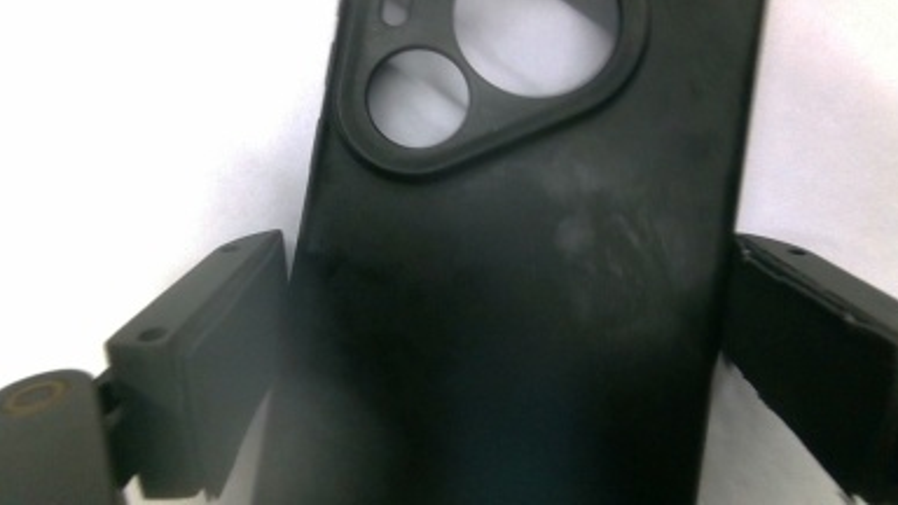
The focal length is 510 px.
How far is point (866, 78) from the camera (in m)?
0.10
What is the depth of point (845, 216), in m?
0.10
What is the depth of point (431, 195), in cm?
8.0
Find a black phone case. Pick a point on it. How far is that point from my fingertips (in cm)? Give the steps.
Where the fingertips would meet: at (494, 263), depth ≈ 11.2 cm
Black phone case: at (508, 274), depth ≈ 8.0 cm
Ahead = object depth - fingertip depth = 8.0 - 11.2 = -3.2 cm
Right of the fingertips ≈ 0.0 cm
Down from the fingertips ≈ -0.1 cm
Total distance = √(ahead² + right² + down²) = √((-3.2)² + 0.0² + (-0.1)²) = 3.2 cm
